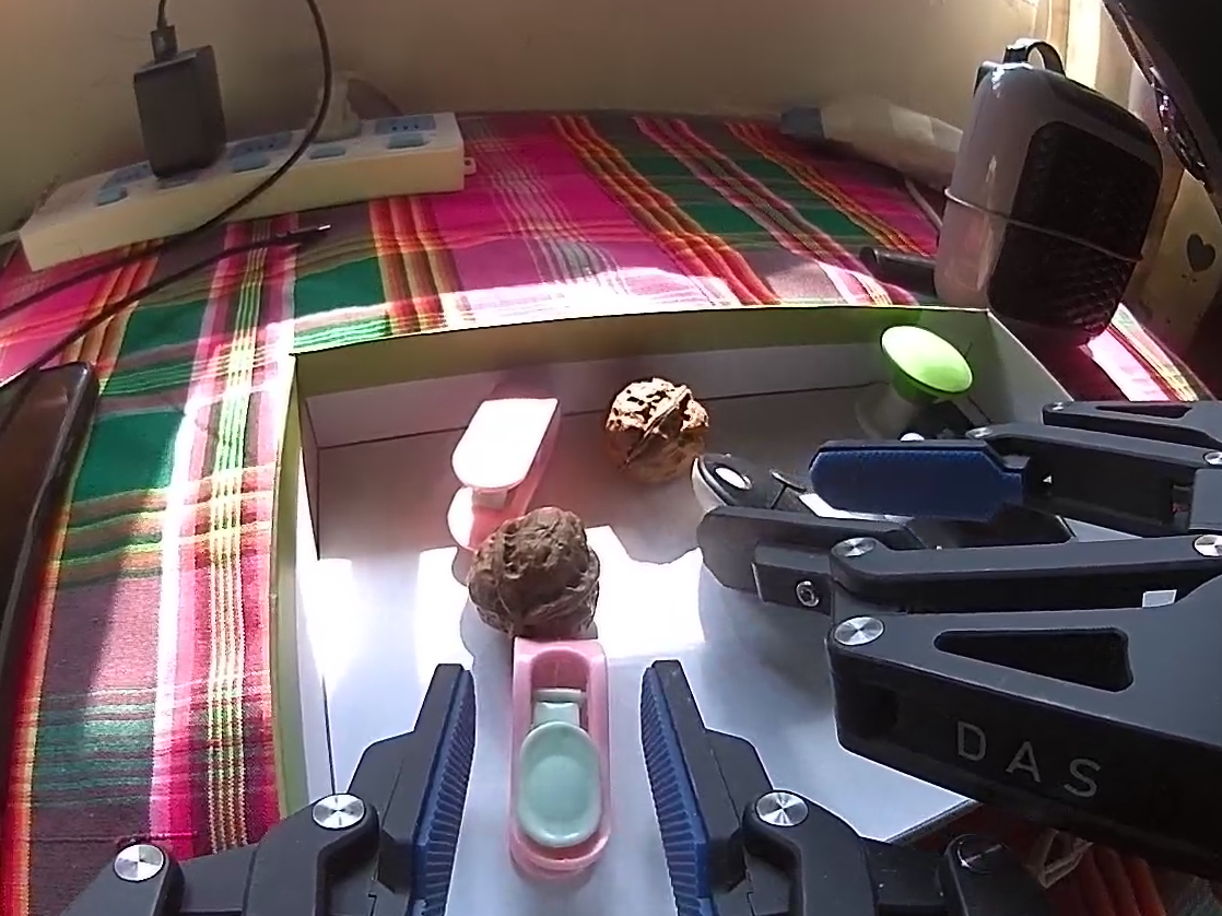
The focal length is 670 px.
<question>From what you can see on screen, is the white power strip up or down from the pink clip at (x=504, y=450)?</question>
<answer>up</answer>
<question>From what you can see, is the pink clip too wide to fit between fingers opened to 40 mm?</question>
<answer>no</answer>
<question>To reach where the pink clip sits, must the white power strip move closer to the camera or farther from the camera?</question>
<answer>closer</answer>
